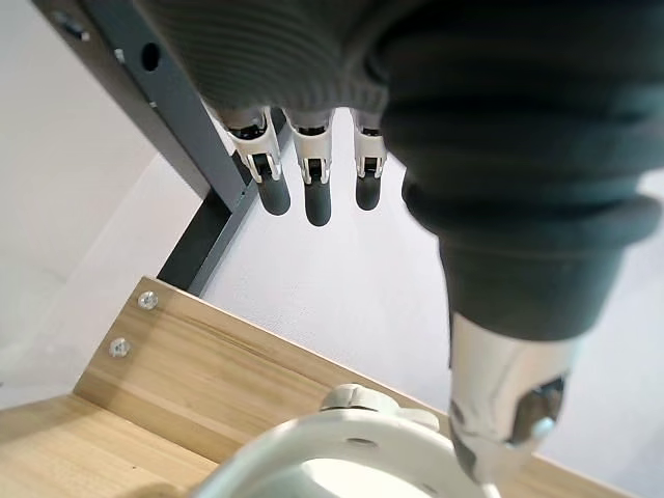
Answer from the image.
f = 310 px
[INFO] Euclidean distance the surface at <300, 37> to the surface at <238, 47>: 1.0 centimetres.
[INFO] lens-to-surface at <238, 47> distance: 4.7 centimetres.
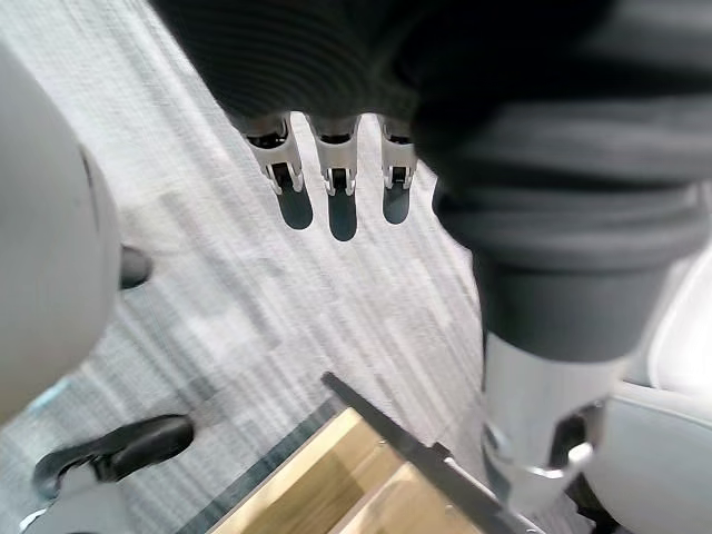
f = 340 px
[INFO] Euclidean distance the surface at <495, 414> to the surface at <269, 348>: 57.8 centimetres.
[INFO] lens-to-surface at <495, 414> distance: 7.5 centimetres.
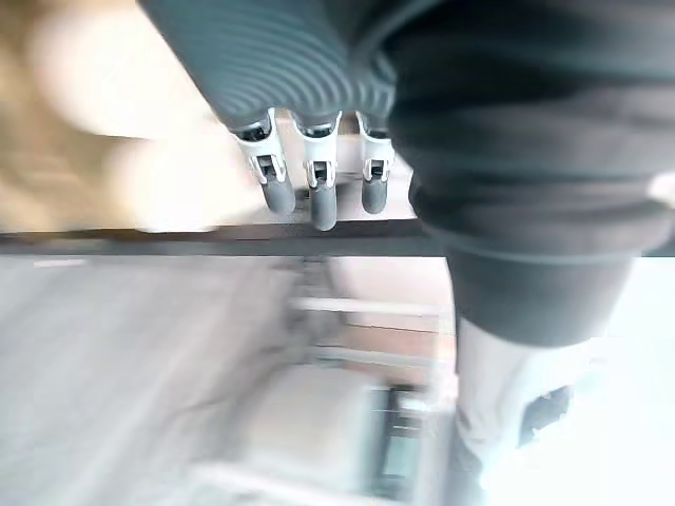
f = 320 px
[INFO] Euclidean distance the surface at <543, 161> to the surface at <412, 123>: 3.1 centimetres.
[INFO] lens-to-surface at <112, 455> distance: 67.9 centimetres.
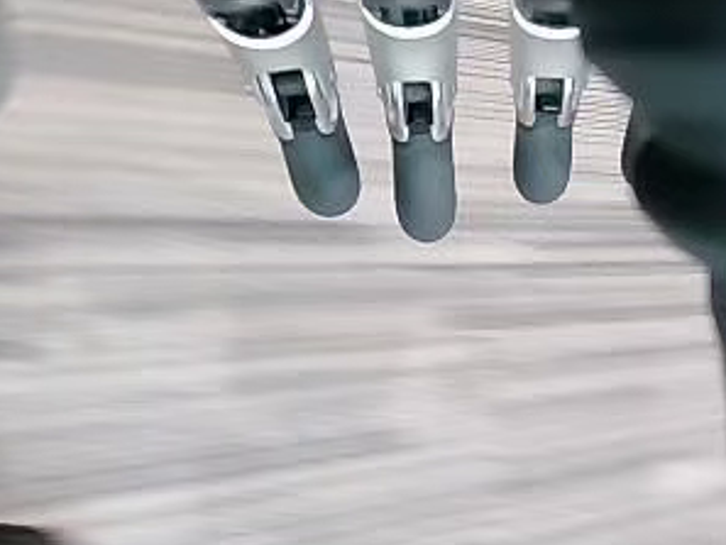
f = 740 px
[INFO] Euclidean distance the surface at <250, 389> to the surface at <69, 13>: 29.5 centimetres.
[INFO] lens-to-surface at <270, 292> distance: 61.3 centimetres.
